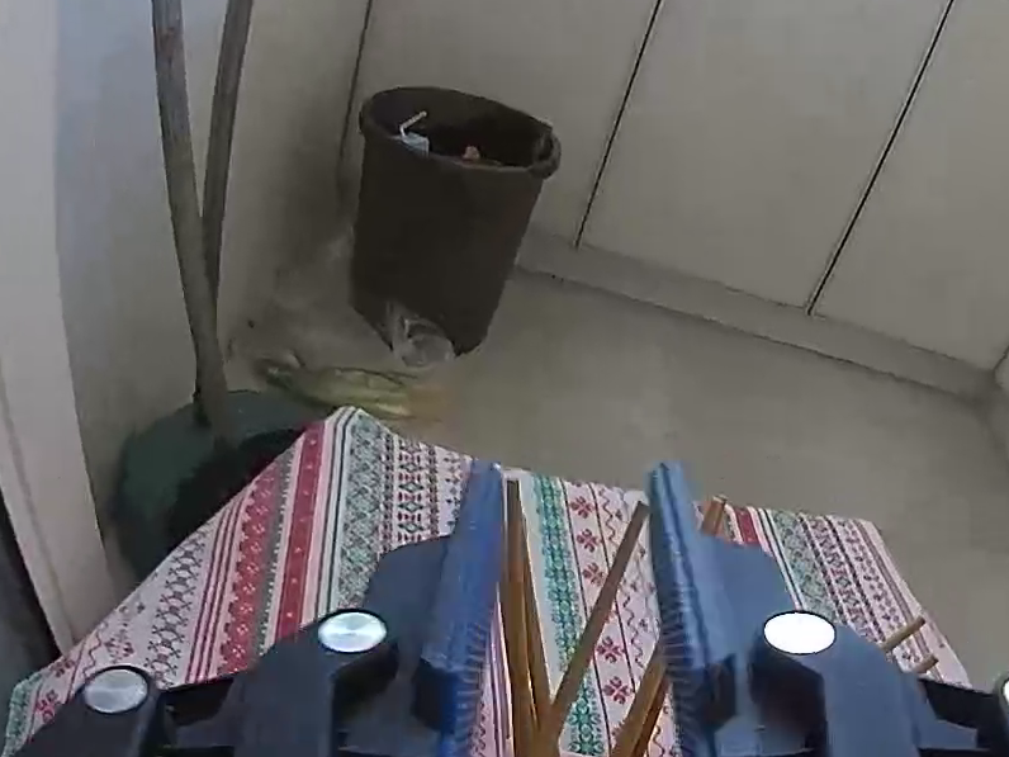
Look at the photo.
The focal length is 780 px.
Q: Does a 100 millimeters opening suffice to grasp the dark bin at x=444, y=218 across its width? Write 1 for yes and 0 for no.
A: 0
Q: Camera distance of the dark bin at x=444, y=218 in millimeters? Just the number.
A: 902
